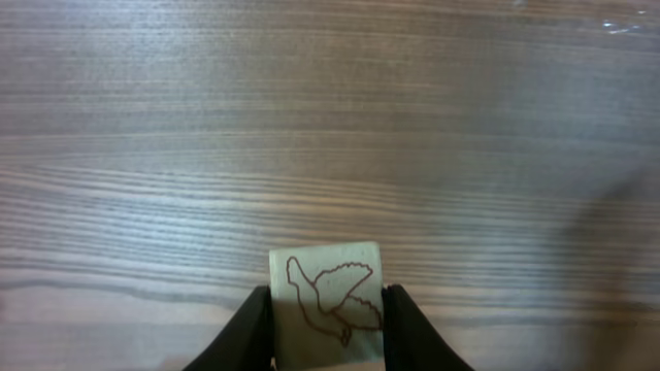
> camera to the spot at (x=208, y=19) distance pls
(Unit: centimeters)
It's 20.8 cm away.
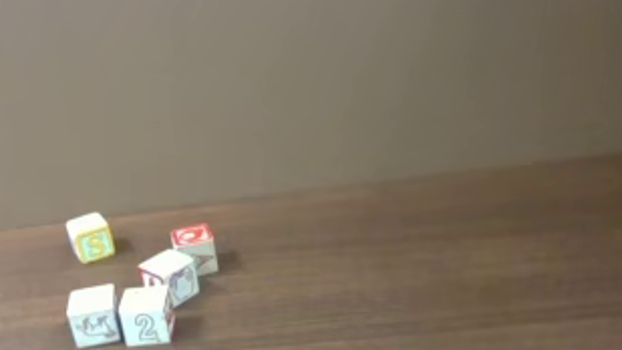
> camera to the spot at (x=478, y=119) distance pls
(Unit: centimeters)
It's 64.8 cm away.
